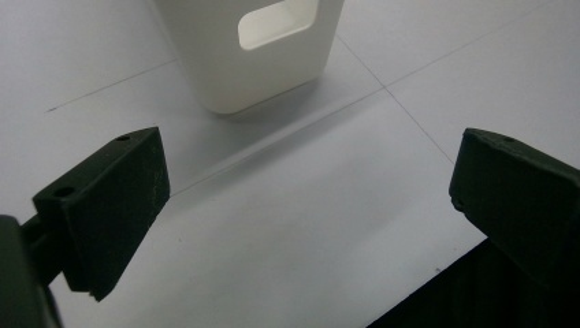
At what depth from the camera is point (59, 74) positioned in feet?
0.65

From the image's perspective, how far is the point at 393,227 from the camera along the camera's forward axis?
0.16m

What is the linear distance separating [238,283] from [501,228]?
113 millimetres

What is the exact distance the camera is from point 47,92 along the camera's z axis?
0.622ft

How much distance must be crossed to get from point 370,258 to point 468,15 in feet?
0.69

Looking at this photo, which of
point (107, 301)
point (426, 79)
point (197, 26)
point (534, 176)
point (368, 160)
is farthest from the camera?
point (426, 79)

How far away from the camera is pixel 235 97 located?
6.60 inches

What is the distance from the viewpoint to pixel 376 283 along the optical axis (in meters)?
0.14

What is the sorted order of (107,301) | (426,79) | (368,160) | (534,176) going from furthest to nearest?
(426,79)
(368,160)
(107,301)
(534,176)

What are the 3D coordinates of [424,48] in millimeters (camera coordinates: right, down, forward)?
(100, -84, 215)

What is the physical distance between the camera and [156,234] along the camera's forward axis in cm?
15.2

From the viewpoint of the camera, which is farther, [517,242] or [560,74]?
[560,74]

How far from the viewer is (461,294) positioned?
145mm

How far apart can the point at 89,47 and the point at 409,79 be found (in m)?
0.23

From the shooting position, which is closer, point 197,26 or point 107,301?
point 197,26

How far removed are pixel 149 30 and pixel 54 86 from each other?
7.4 cm

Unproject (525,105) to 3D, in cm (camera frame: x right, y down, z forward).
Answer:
(15.8, -3.8, 19.5)

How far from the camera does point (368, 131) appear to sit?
18.4cm

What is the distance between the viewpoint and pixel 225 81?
5.94 inches

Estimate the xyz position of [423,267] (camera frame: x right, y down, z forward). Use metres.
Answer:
(0.068, 0.053, 0.149)

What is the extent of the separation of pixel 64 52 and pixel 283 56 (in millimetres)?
163

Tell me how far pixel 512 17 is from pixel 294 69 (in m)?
0.19

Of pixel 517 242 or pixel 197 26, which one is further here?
pixel 197 26
